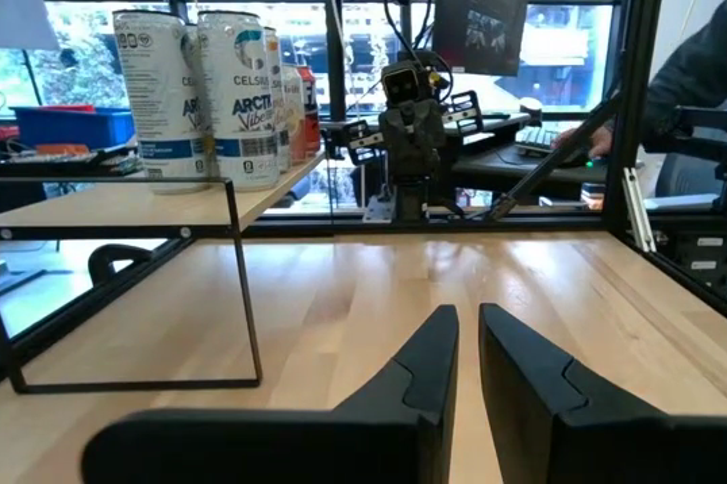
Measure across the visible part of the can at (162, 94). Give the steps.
Physical size ≈ 5.6 cm
Edges: (130, 99), (196, 89)
Size in the image = √((196 - 130)² + (99 - 89)²) = 67 px
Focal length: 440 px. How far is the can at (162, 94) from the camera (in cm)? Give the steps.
Distance = focal length · physical size / size in the image = 440 · 5.6 / 67 = 36.8 cm
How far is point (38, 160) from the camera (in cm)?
186.6
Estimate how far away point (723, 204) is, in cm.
79.9
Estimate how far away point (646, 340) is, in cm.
44.1
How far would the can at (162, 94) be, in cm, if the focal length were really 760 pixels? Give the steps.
Distance = focal length · physical size / size in the image = 760 · 5.6 / 67 = 63.5 cm
